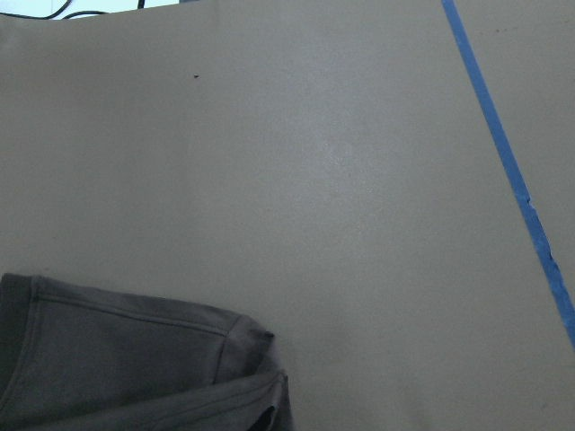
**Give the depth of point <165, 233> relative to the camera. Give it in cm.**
28.3 cm.

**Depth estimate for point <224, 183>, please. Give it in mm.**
296 mm.

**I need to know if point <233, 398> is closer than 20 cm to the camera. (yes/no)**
No.

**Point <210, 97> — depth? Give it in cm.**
32.2 cm.

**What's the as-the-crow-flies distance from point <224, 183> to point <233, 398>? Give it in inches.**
5.5 in.

